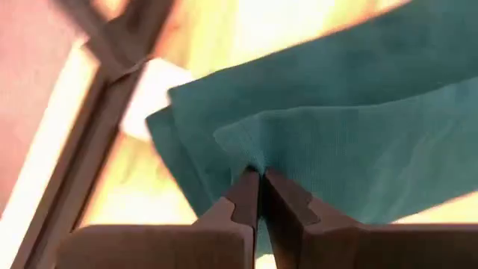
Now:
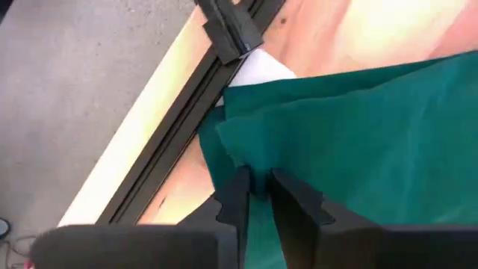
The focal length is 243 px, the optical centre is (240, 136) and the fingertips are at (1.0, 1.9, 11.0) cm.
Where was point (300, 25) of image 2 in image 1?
[193, 28]
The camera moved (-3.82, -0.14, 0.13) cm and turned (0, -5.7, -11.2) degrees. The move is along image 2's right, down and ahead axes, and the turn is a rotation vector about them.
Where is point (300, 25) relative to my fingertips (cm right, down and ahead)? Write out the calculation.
Same point in image 1: (193, 28)
Lens distortion: small
Without the rotation = (193, 28) rotated by (0, 5.7, 11.2) degrees = (239, 24)
Shift in x = 239 - 300 = -61 px
Pixels from centre = 239 - 240 = -1 px
Depth = (focal length * move right - pixels from centre * move ahead) / shift = (243 * (-3.82) - (-1) * 0.13) / (-61) = (-928.26 - (-0.13)) / (-61) = -928.13 / (-61) = 15.2 cm
Right of the camera = (x - centre x) * depth / focal length = (300 - 240) * 15.2 / 243 = 3.8 cm
Down from the camera = (y - centre y) * depth / focal length = (25 - 136) * 15.2 / 243 = -6.9 cm
Offset = (right, down, depth) - fingertips = (3.8, -6.9, 15.2) - (1.0, 1.9, 11.0) = (2.8, -8.8, 4.2) cm
Would closing now pinch that exact spot? no
